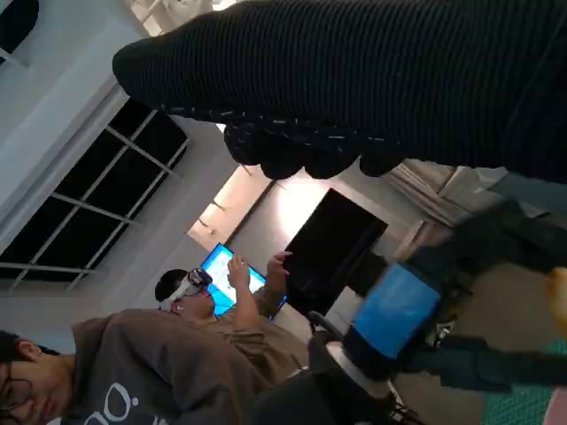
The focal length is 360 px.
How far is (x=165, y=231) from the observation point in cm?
364.9

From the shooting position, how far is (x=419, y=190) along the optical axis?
4373 mm

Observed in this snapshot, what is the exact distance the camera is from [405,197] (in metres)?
4.522

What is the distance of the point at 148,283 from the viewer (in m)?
3.625

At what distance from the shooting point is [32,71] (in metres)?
1.969

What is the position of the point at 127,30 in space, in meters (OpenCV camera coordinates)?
(-0.839, -0.976, 1.914)

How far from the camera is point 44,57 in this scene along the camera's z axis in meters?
1.964

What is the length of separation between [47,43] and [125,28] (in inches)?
18.04

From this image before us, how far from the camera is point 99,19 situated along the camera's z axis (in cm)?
192.6

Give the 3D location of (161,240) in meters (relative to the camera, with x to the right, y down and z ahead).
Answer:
(-1.239, 0.300, 3.648)

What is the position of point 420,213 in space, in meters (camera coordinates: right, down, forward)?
(1.719, 0.034, 4.441)

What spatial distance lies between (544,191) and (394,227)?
350.5 centimetres

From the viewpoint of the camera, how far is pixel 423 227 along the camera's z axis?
4208 millimetres

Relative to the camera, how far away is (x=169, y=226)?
3653 mm
